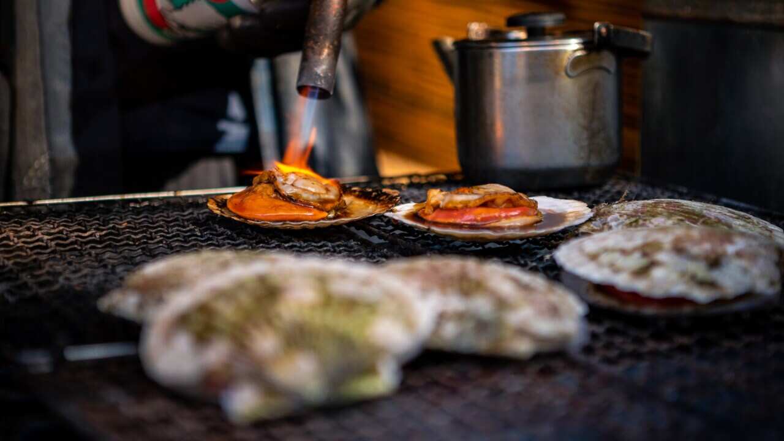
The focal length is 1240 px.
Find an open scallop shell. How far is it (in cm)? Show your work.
Position in the image: (661, 310)
Opposite edges: (563, 284), (772, 304)
Apparent size = √((772 − 563)² + (304 − 284)²) = 210 px
True size ≈ 11.2 cm
Distance from the camera = focal length × true size / apparent size = 1240 × 11.2 / 210 = 66.1 cm
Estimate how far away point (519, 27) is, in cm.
95.9
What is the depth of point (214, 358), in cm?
57.5
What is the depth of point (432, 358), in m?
0.63
